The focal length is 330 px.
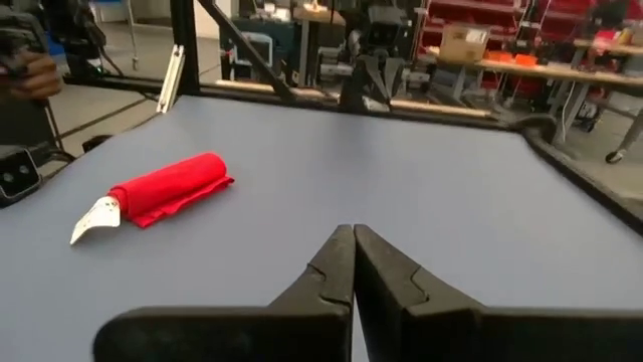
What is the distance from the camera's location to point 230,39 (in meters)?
0.65

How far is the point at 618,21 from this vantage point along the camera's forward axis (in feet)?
10.08

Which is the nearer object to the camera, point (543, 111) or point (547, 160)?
point (547, 160)

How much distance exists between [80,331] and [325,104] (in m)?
0.56

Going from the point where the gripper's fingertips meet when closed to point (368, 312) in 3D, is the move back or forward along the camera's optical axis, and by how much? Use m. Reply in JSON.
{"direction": "back", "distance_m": 0.028}

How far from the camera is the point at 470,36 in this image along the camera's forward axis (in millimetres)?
2461

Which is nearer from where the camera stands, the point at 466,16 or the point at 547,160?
the point at 547,160

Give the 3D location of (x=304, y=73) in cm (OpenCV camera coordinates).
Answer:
(-12.0, -75.1, 225.4)

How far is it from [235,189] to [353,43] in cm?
30.9

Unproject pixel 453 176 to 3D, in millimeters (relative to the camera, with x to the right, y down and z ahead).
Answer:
(198, -8, 486)

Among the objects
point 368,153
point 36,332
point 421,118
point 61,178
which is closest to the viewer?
point 36,332

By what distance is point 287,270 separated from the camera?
0.29 meters

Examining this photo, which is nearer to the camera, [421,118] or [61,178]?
[61,178]

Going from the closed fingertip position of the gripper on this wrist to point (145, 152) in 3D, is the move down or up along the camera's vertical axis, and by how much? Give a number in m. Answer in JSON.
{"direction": "up", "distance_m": 0.060}

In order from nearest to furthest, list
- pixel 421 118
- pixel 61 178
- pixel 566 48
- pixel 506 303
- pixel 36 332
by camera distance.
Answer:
1. pixel 36 332
2. pixel 506 303
3. pixel 61 178
4. pixel 421 118
5. pixel 566 48

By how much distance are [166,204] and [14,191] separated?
6.01 inches

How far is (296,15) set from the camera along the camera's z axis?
6.928 ft

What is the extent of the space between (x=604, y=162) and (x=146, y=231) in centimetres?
333.8

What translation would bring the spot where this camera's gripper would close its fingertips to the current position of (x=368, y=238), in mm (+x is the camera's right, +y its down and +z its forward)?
(3, -2, -16)

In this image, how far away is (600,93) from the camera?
123.19 inches

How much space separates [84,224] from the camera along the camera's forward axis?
0.30 m

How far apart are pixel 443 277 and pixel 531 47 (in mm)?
3227

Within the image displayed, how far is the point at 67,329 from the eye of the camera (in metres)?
0.23

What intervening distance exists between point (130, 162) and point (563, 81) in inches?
152.40

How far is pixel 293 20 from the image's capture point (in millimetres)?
2164

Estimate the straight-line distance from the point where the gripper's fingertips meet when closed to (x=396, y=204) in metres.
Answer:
0.31

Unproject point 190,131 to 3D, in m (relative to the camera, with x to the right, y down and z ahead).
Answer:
(-0.218, -0.084, 0.535)
